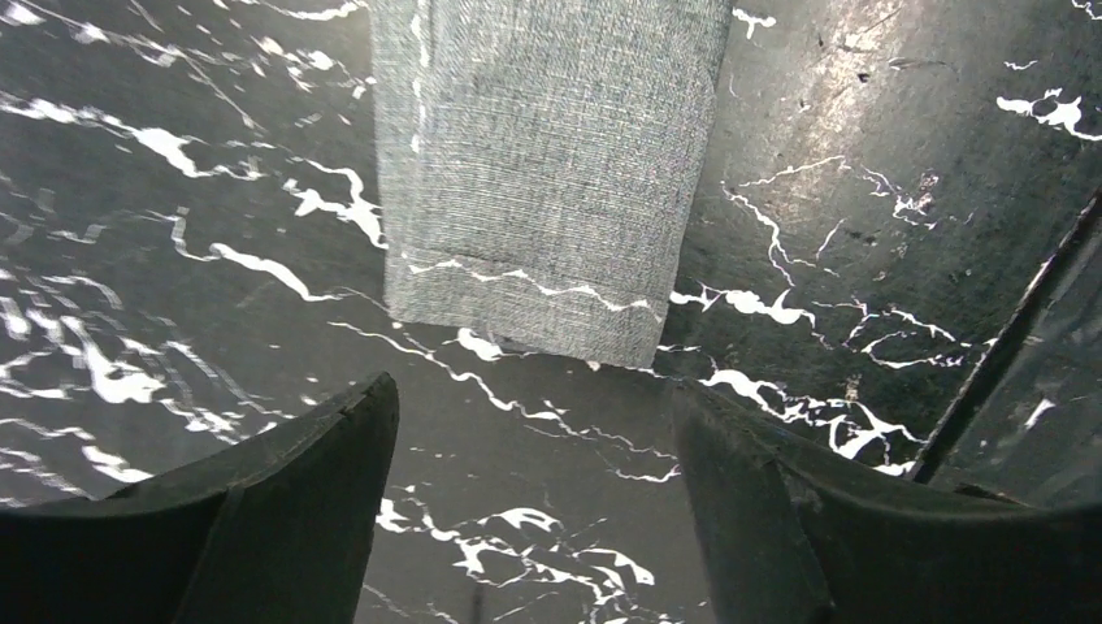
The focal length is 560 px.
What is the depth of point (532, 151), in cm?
18.2
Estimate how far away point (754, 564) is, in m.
0.09
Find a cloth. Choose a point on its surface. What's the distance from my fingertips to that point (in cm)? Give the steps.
Where the fingertips would meet: at (531, 384), depth ~ 14.9 cm
Cloth: at (545, 96), depth ~ 18.1 cm
Forward = object depth - fingertip depth = 18.1 - 14.9 = 3.2 cm
Right of the fingertips ~ 0.4 cm
Down from the fingertips ~ -8.9 cm
Distance = sqrt(forward**2 + right**2 + down**2) = sqrt(3.2**2 + 0.4**2 + (-8.9)**2) = 9.5 cm
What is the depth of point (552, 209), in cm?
18.3
